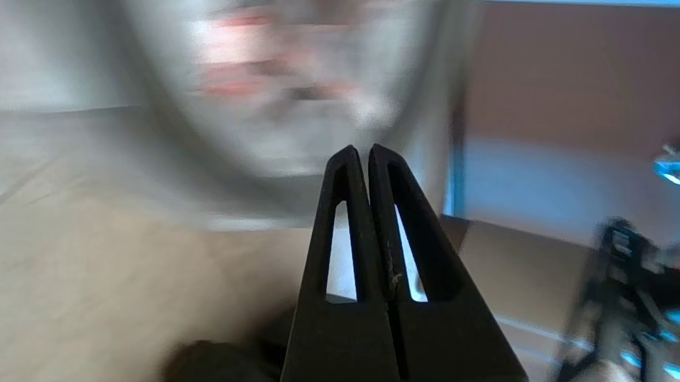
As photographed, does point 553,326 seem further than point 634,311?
Yes

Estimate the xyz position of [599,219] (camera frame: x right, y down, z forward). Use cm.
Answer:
(69.6, 7.4, 127.7)

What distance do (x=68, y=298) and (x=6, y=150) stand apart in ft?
0.462

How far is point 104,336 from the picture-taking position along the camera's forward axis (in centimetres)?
44.1

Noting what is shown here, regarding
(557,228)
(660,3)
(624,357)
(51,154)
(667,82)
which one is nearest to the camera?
(51,154)

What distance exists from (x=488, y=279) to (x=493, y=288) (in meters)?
0.026

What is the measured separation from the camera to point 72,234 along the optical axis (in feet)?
1.271

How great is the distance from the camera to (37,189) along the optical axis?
353 millimetres

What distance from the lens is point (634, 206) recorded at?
119.4cm

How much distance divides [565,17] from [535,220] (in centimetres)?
61.3

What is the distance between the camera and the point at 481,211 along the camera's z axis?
1.470 m

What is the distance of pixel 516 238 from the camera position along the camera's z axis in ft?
4.551

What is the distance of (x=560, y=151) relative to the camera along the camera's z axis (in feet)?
3.925

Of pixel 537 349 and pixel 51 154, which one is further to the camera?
pixel 537 349

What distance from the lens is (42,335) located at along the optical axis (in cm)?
38.4

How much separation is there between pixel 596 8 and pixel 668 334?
69.8 cm

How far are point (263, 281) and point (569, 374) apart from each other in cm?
39.8

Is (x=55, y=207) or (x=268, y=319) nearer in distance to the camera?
(x=55, y=207)

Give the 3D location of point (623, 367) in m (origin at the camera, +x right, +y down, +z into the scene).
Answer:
(0.267, 0.167, 0.451)

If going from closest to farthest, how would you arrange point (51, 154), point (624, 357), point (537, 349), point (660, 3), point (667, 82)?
point (51, 154) → point (624, 357) → point (660, 3) → point (667, 82) → point (537, 349)

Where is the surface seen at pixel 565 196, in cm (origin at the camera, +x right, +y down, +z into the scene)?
(60.7, 1.2, 127.8)

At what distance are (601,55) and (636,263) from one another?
0.639 m

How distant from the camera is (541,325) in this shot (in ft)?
3.958
